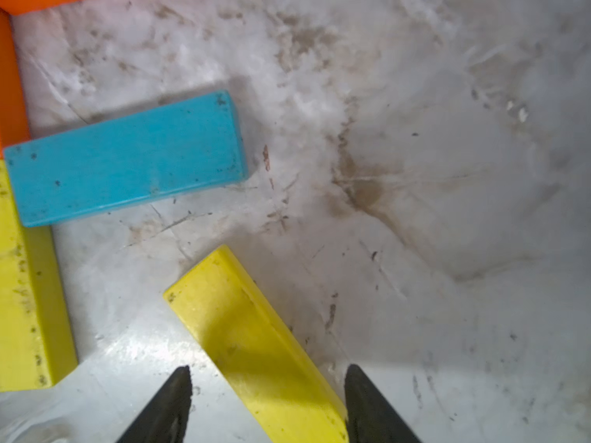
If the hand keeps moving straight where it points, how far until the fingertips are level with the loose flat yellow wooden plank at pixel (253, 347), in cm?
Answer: About 0.9 centimeters.
